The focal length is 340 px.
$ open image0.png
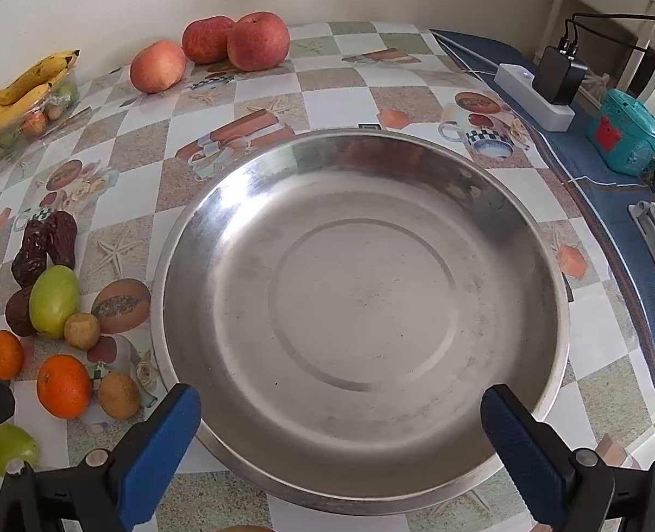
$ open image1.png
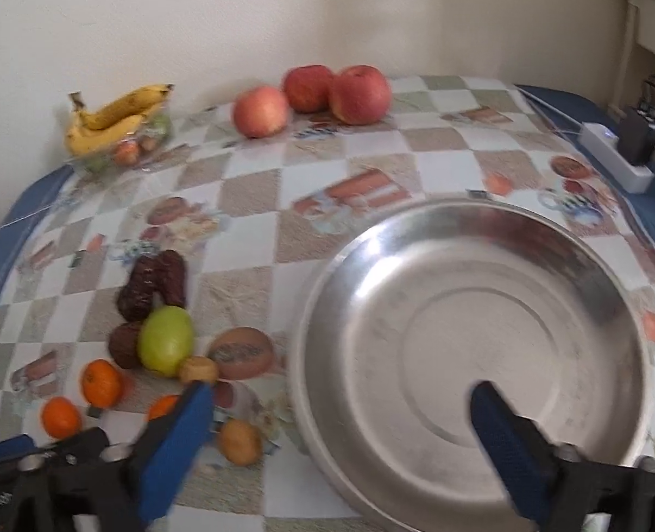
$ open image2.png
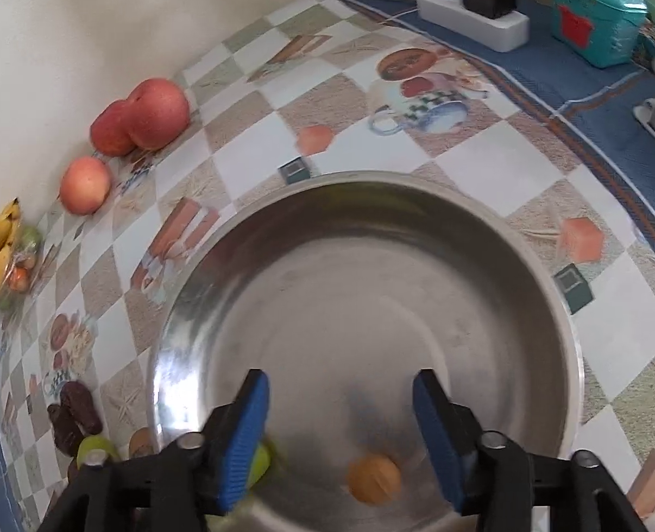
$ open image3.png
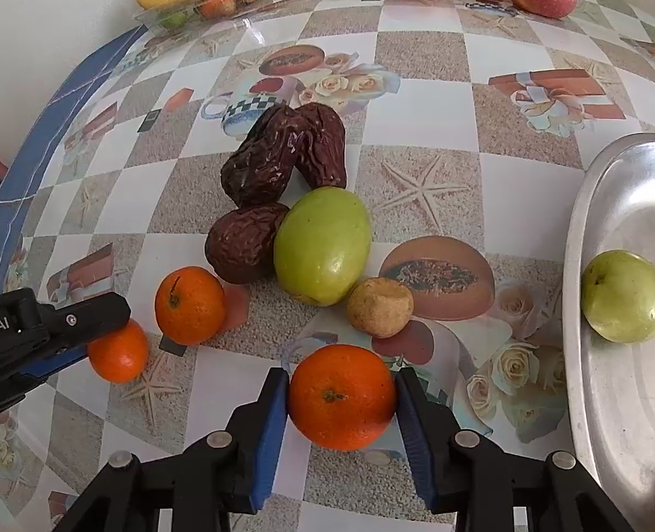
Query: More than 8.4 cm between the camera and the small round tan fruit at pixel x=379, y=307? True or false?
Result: True
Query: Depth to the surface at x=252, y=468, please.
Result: 6.4 cm
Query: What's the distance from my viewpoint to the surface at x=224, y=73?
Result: 23.5 cm
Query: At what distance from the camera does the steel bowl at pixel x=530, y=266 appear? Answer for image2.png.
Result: 12.6 cm
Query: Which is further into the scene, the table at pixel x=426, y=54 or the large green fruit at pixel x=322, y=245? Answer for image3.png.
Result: The table
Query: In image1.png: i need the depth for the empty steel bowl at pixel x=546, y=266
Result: 20.8 cm
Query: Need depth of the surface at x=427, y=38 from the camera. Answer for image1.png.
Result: 41.5 cm
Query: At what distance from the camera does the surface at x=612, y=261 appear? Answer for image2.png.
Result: 13.6 cm
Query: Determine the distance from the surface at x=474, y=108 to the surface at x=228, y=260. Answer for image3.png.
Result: 15.9 cm
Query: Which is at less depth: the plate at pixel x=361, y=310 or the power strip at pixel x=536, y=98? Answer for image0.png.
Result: The plate
